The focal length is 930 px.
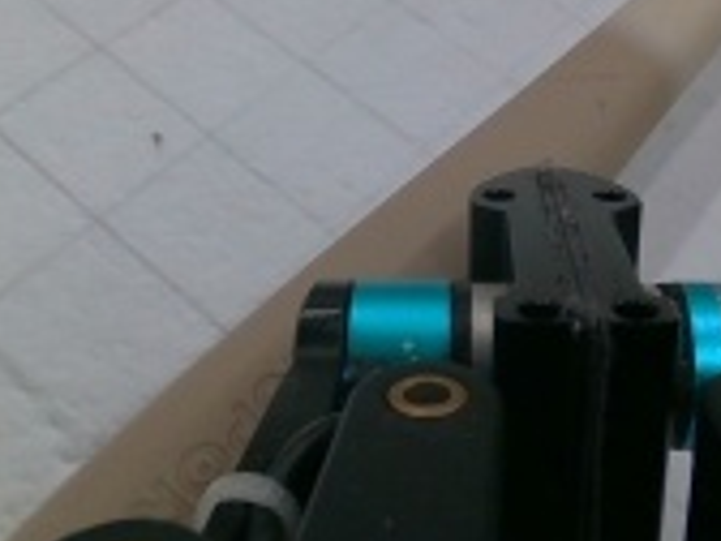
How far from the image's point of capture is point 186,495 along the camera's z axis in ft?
0.30

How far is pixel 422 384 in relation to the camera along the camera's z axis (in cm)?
7.0

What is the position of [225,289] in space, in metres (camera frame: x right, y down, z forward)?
(-0.017, 0.002, 0.122)

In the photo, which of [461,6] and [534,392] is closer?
[534,392]

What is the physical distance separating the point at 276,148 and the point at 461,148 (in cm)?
2.6

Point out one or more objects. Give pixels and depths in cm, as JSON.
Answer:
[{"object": "spoon handle", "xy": [658, 79], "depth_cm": 14.2}]

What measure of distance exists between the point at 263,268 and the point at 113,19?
0.166 feet

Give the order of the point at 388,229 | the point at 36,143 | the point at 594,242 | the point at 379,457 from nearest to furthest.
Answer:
1. the point at 379,457
2. the point at 594,242
3. the point at 388,229
4. the point at 36,143

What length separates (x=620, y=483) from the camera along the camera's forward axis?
7.4 cm

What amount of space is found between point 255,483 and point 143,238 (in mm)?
64

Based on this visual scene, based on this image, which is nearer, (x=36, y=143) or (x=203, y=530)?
(x=203, y=530)

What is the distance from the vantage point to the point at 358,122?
137 millimetres

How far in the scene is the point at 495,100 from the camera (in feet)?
0.46

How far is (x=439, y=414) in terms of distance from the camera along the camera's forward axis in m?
0.07

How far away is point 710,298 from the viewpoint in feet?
0.25

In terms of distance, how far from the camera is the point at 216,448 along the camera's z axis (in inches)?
3.76

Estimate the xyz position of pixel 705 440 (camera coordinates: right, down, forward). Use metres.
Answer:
(0.025, 0.012, 0.067)

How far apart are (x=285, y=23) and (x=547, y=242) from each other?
78 mm
